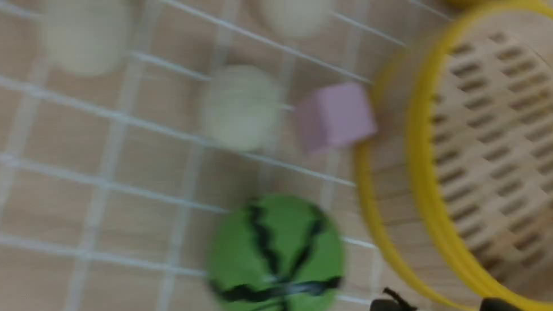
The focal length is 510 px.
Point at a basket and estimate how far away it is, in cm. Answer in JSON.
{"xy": [420, 186], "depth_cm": 29.8}
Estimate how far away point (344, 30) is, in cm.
37.0
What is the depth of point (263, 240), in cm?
24.5
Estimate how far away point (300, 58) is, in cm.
35.1
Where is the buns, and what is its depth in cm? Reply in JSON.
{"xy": [85, 33], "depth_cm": 27.2}
